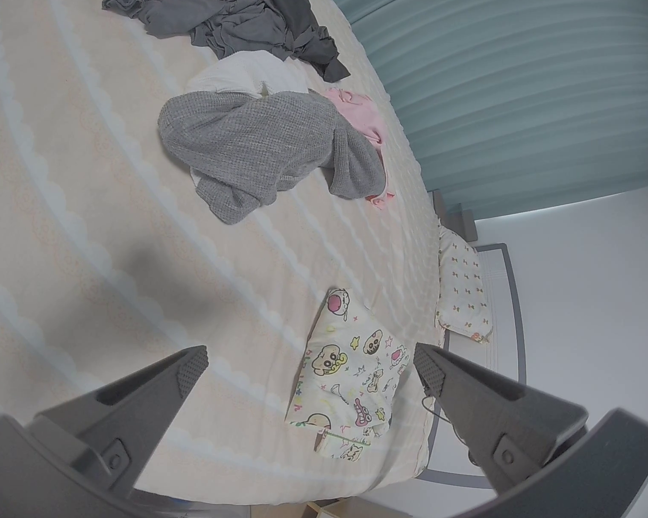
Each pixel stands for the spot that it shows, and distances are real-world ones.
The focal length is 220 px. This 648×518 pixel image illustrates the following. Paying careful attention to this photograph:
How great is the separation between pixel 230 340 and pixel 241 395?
62 mm

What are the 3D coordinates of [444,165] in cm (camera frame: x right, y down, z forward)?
(85.0, -64.1, 136.3)

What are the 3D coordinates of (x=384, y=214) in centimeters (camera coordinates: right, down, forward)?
(16.3, -11.8, 57.4)

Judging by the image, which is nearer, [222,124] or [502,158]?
[222,124]

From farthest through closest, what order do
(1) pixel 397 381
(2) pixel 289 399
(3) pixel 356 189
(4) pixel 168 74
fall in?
(1) pixel 397 381 → (3) pixel 356 189 → (2) pixel 289 399 → (4) pixel 168 74

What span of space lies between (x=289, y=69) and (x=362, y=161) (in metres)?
0.186

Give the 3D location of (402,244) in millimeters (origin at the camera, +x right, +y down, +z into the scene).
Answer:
(227, -39, 622)

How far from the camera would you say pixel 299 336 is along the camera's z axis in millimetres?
281

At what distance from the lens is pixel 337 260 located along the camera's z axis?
1.196 ft

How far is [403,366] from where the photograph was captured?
1.440ft

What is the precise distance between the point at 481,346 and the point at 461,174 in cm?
116.5

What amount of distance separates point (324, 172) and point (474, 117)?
4.371 feet

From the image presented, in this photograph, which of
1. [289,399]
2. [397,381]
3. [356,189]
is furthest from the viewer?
[397,381]

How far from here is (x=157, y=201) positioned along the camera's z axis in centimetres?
15.7

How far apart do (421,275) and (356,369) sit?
62.2 cm

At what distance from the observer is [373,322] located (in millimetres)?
355

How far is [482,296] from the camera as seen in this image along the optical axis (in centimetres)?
115.8

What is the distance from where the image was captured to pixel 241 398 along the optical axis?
0.202 meters

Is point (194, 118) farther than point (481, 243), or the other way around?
point (481, 243)

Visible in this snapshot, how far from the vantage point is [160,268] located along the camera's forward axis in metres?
0.157

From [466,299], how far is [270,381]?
3.951 ft

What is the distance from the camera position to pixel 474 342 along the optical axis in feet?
3.492

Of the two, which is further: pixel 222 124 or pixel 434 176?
pixel 434 176
